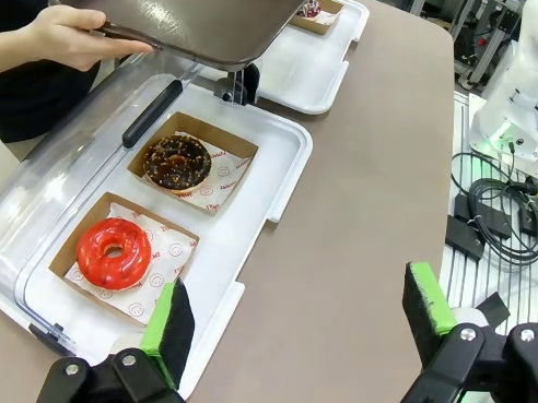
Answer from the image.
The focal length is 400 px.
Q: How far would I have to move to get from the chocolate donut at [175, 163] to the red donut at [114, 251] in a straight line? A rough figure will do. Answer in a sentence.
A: They're about 15 centimetres apart.
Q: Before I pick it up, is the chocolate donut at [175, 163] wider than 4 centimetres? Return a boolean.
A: true
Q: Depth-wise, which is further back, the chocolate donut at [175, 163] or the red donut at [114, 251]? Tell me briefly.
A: Farther: the chocolate donut
